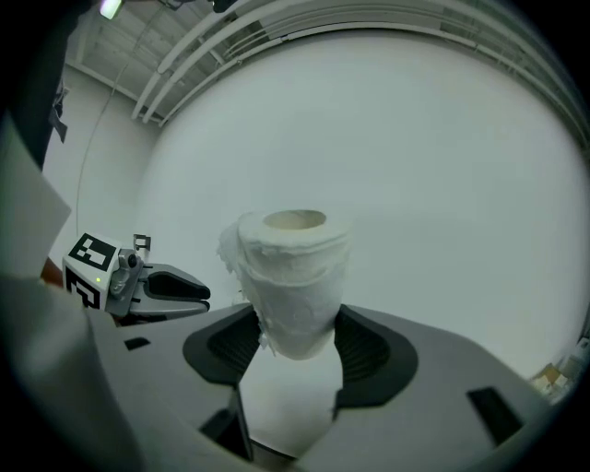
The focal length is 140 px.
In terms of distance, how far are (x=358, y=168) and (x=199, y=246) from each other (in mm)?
556

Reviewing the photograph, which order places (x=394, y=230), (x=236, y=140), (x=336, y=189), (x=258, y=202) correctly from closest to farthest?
(x=394, y=230) → (x=336, y=189) → (x=258, y=202) → (x=236, y=140)

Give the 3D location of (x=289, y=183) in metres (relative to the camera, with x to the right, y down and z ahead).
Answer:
(-0.024, -0.137, 0.346)

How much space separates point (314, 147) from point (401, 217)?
0.905ft

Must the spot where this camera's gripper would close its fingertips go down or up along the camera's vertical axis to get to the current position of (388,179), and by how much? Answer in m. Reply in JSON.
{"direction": "up", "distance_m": 0.182}

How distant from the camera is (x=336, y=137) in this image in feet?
1.036

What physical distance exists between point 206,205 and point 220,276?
26.5 centimetres

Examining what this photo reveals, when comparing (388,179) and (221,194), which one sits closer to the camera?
(388,179)

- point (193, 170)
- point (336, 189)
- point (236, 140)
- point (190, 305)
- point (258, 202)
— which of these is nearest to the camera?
point (190, 305)

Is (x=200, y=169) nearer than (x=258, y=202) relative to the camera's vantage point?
No

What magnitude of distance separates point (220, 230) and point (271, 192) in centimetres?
20.7

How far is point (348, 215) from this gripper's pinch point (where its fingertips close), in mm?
240

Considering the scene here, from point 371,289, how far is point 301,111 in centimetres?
55.0

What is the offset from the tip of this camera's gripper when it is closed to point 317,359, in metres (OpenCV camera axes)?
(0.052, 0.249, 0.169)

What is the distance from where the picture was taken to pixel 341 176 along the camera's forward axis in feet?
0.997

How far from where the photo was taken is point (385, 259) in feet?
0.850

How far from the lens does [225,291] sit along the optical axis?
1.256 feet

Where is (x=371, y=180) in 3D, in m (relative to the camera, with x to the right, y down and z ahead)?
(0.165, -0.128, 0.281)

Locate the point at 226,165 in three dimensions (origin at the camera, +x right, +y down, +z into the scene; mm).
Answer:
(-263, -258, 437)

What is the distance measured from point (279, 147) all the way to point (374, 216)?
326mm

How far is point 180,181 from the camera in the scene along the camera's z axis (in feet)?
1.831

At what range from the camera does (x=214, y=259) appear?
0.410 m

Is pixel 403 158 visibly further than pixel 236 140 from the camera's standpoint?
No

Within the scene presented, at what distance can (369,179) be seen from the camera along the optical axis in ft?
0.928

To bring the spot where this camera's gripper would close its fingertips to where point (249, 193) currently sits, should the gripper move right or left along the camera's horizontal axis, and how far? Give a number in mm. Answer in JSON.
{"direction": "left", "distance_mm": 139}

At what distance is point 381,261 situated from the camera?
26.2cm

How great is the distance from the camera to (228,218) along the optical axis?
0.404 m
